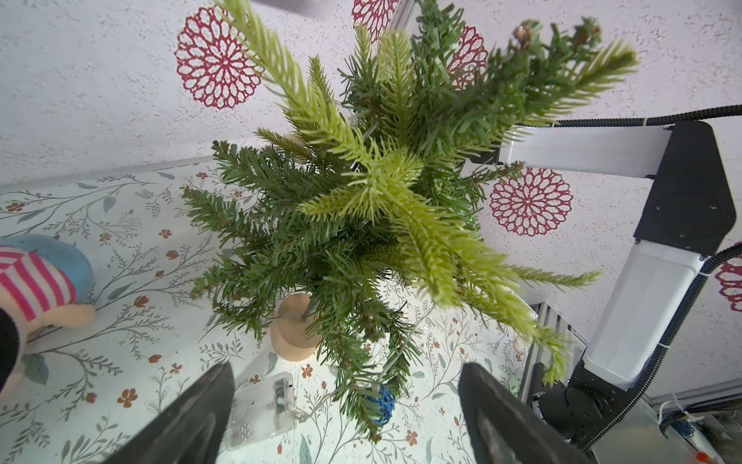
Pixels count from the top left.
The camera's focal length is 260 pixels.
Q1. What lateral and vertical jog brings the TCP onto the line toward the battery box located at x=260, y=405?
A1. 3.9 inches left and 7.8 inches down.

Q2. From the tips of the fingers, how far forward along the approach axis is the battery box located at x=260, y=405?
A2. 4.2 inches forward.

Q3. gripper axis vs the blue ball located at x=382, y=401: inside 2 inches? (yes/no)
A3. No

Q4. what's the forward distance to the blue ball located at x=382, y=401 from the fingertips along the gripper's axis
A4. I'd say 2.2 inches.

